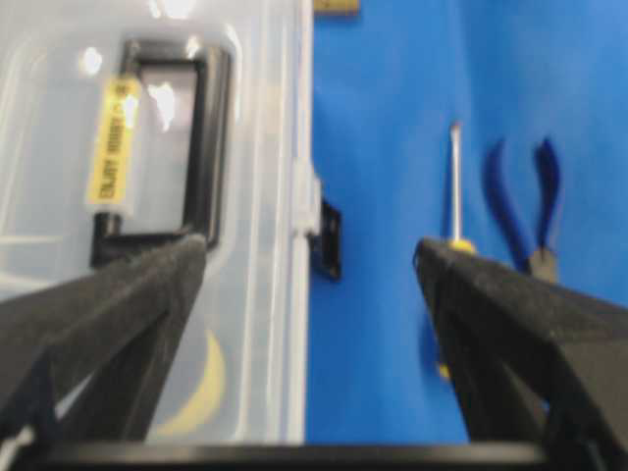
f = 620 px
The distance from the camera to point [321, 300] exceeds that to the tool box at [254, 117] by 10.1cm.
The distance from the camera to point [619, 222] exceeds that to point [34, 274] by 13.5cm.
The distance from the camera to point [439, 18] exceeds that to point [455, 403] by 11.7cm.
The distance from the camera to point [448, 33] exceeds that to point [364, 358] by 9.7cm.
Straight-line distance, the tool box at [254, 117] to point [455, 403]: 21.6cm.
